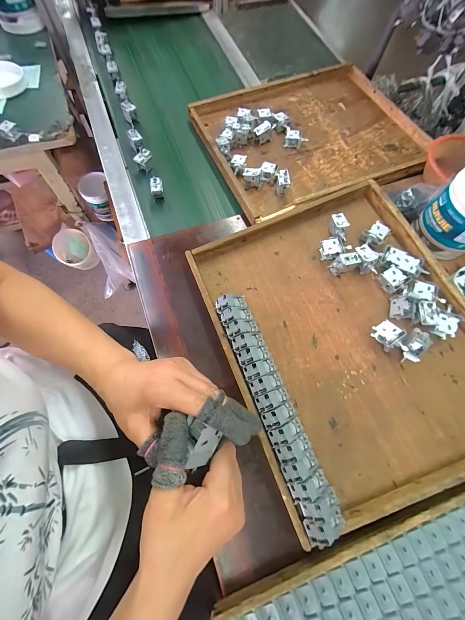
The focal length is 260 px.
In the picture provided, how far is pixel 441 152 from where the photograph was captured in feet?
1.799

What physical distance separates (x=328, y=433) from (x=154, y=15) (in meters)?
1.155

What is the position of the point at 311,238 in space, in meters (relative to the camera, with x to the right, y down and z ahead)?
(0.156, -0.140, 0.509)

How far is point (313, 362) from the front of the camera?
0.441 m

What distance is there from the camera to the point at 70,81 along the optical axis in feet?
2.943

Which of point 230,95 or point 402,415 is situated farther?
point 230,95

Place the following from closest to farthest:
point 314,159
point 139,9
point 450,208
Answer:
point 450,208, point 314,159, point 139,9

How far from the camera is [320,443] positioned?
0.405 meters

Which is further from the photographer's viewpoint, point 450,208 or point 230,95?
point 230,95

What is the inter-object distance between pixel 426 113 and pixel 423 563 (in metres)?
1.221

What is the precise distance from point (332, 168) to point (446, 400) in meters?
0.514

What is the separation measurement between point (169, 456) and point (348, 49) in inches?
99.38

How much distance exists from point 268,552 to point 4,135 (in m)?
0.942

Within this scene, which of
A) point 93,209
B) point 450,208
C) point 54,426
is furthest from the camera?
point 93,209

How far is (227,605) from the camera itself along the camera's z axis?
33.3cm

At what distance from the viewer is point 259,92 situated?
65.1cm

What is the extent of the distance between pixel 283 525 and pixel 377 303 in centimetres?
38.2

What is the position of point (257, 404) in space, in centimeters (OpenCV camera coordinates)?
(3.8, 14.2, 39.3)

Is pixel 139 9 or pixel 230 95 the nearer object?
pixel 230 95

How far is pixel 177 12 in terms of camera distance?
2.446 ft

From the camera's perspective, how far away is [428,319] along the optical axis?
15.88 inches

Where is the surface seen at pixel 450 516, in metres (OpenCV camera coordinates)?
(0.302, 0.286, 0.360)

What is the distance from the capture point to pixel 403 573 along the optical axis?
0.339 m
